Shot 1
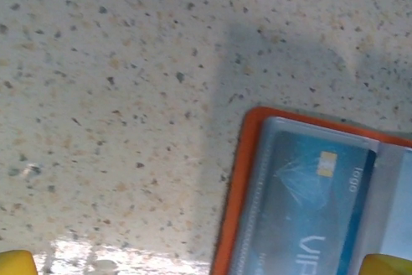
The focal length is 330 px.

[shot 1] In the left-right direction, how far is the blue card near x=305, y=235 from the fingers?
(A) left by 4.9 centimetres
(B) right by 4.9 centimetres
(B)
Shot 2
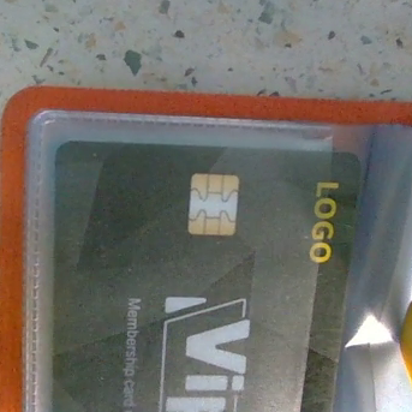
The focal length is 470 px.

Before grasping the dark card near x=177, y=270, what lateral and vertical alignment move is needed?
right by 0.1 centimetres, up by 1.3 centimetres
